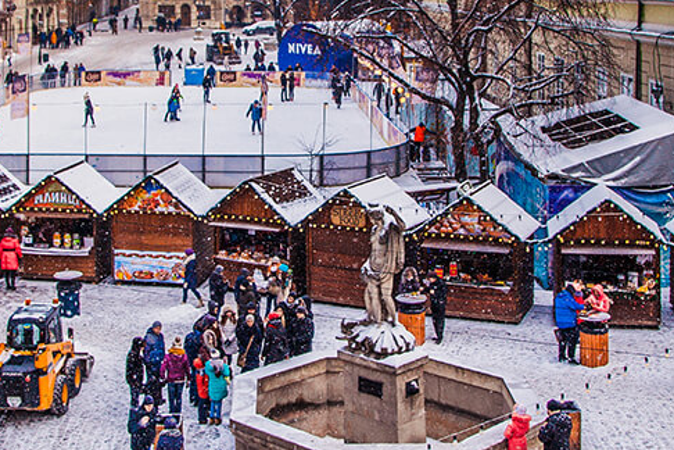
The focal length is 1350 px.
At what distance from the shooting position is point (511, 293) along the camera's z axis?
2410cm

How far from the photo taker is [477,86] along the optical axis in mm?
33991

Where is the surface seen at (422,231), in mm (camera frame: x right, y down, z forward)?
(1541, 108, 24629)

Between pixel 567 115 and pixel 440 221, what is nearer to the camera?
pixel 440 221

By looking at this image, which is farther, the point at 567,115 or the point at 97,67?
the point at 97,67

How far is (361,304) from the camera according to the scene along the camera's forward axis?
2527 cm

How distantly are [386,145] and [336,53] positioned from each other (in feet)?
35.2

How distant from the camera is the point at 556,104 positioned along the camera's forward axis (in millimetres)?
31425

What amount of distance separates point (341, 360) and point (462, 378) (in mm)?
1952

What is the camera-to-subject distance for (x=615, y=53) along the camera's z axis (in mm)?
36451

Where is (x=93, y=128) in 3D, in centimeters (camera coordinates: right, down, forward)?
(-831, -329, 4575)

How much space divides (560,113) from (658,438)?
17.2 m

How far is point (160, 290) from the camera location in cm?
2667

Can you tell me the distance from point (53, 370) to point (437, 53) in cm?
1669

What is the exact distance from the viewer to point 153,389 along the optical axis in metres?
18.6

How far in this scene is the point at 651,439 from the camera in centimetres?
1787

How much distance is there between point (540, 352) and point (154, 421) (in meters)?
8.33

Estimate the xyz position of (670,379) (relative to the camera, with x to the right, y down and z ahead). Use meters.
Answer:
(5.03, 2.32, 20.75)

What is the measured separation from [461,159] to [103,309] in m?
9.45

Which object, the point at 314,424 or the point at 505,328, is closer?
the point at 314,424

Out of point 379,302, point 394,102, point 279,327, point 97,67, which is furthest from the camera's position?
point 97,67

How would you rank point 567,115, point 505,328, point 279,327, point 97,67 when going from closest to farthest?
point 279,327
point 505,328
point 567,115
point 97,67

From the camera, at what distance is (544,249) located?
28.2m
